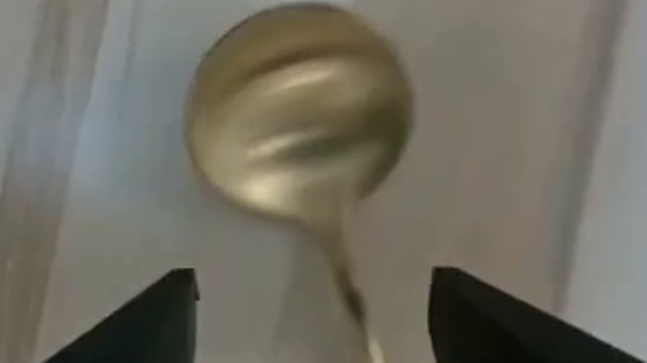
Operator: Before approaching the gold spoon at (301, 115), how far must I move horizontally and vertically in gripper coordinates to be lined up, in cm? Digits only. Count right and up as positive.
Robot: [-0.5, 2.7]
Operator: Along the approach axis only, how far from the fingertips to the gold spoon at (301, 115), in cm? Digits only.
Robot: 1.6
